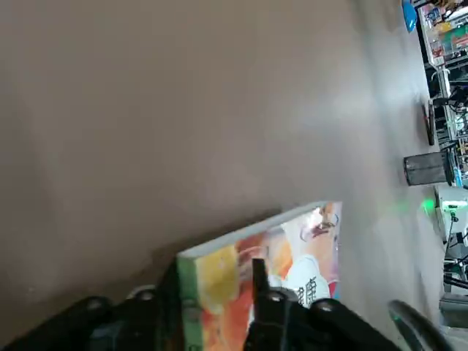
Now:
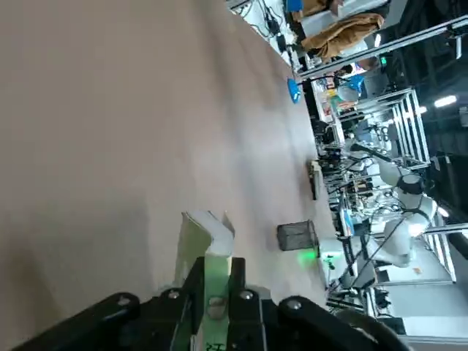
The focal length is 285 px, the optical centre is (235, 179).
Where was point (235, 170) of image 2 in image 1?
[369, 84]
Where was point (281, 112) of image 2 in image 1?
[399, 38]
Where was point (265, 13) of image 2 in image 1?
out of view
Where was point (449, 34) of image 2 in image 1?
out of view
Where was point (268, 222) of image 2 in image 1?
[398, 152]
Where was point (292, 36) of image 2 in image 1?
out of view
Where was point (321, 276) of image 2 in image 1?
[440, 228]
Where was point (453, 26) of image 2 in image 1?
out of view
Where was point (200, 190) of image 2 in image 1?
[345, 93]
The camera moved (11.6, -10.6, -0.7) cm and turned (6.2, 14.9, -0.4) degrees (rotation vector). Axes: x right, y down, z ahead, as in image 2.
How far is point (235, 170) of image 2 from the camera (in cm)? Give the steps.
Same point in image 1: (369, 84)
Lens distortion: small
With the camera's turn undone = (369, 84) rotated by (-6.2, -14.9, 0.4) degrees = (285, 124)
Disparity in x = 285 - 235 = 50 px
Pixels from centre = 285 - 235 = 50 px
Depth = (focal length * move right - pixels from centre * move ahead) / disparity = (285 * 11.6 - 50 * (-0.7)) / 50 = (3306 - (-35)) / 50 = 3341 / 50 = 66.8 cm
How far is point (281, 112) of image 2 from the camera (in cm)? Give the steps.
Same point in image 1: (399, 38)
Lens distortion: small
With the camera's turn undone = (399, 38) rotated by (-6.2, -14.9, 0.4) degrees = (308, 87)
Disparity in x = 308 - 281 = 27 px
Pixels from centre = 308 - 235 = 73 px
Depth = (focal length * move right - pixels from centre * move ahead) / disparity = (285 * 11.6 - 73 * (-0.7)) / 27 = (3306 - (-51.1)) / 27 = 3357.1 / 27 = 124.3 cm
